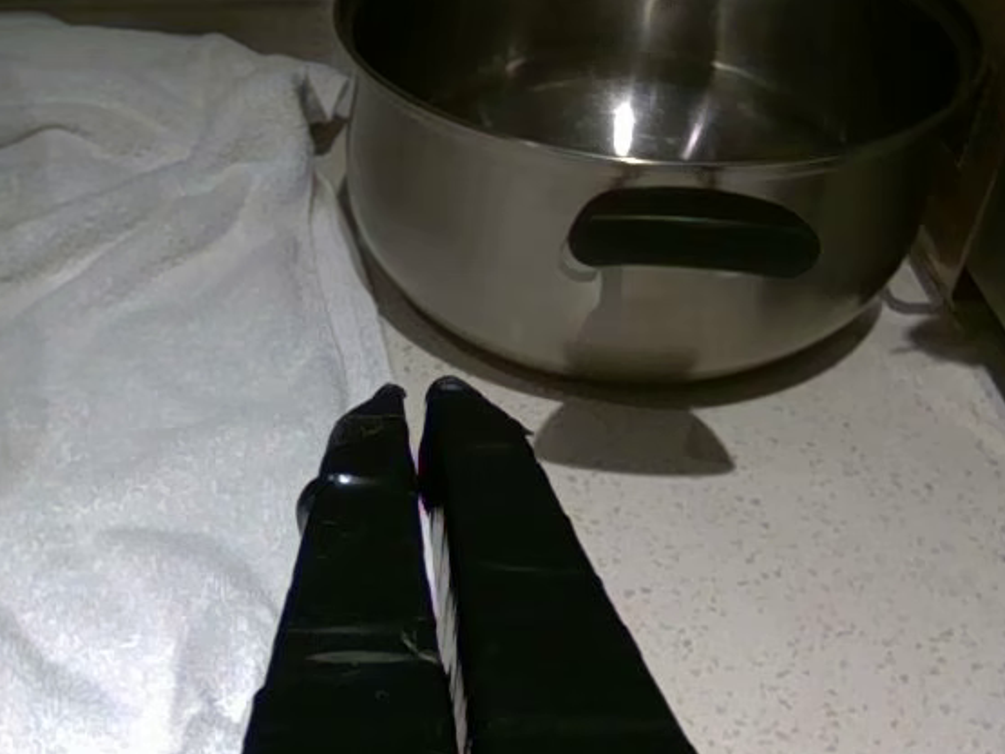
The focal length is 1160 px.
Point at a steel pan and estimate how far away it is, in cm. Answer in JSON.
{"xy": [649, 127], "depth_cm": 56.1}
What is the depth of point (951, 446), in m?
0.450
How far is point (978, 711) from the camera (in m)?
0.371
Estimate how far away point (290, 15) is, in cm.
66.7
